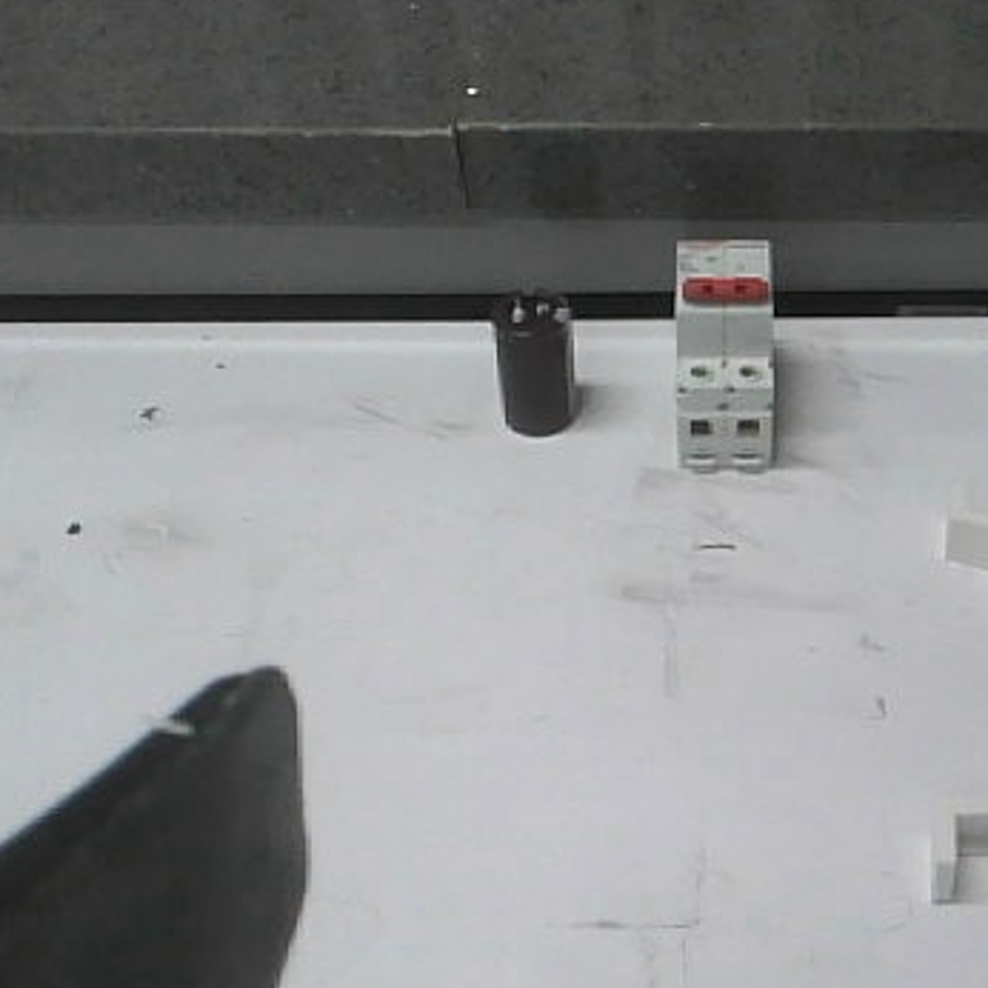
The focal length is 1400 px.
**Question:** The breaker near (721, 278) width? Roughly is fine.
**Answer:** 3 cm.

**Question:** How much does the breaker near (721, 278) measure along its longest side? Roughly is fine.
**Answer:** 8 cm.

